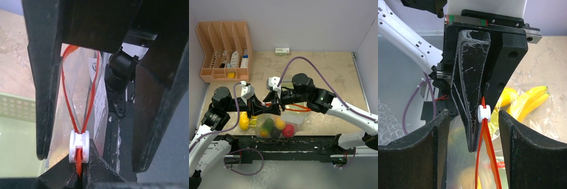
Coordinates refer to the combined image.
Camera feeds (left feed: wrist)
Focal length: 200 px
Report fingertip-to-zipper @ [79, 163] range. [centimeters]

5.1

